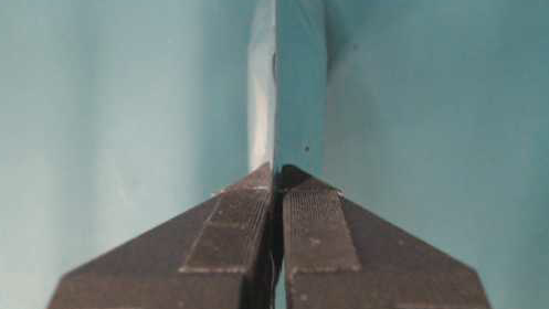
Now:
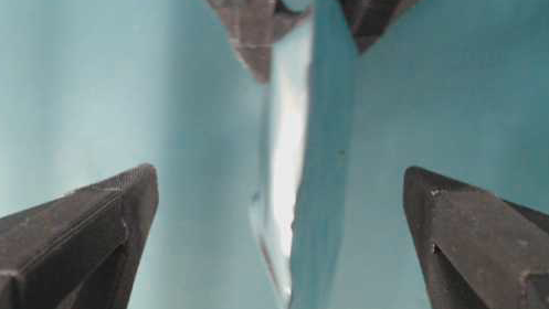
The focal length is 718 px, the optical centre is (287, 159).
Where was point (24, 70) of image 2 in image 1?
[72, 82]
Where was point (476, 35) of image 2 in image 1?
[501, 45]
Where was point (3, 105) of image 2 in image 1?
[52, 115]
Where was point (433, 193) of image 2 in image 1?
on the gripper
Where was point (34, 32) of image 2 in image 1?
[81, 47]
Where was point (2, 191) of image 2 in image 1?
[51, 196]
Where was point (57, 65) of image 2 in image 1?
[102, 77]
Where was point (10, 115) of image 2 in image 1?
[58, 124]
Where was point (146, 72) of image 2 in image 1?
[184, 83]
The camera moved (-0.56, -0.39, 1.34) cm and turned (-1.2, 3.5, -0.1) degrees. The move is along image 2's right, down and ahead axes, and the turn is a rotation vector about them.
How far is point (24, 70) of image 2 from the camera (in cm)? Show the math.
In image 1: (72, 82)
Lens distortion: small
Without the rotation = (72, 82) rotated by (1.2, -3.5, 0.1) degrees = (23, 65)
Parallax in y = 65 - 70 = -5 px, too small to triangulate
Estimated depth: about 29.3 cm
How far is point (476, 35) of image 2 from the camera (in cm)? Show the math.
In image 1: (501, 45)
Lens distortion: small
Without the rotation = (501, 45) rotated by (1.2, -3.5, 0.1) degrees = (455, 32)
Parallax in x = 455 - 476 = -21 px
Pixels from centre = 455 - 287 = 168 px
Depth = (focal length * move right - pixels from centre * move ahead) / parallax = (718 * (-0.56) - 168 * 1.34) / (-21) = (-402.08 - 225.12) / (-21) = -627.2 / (-21) = 29.9 cm
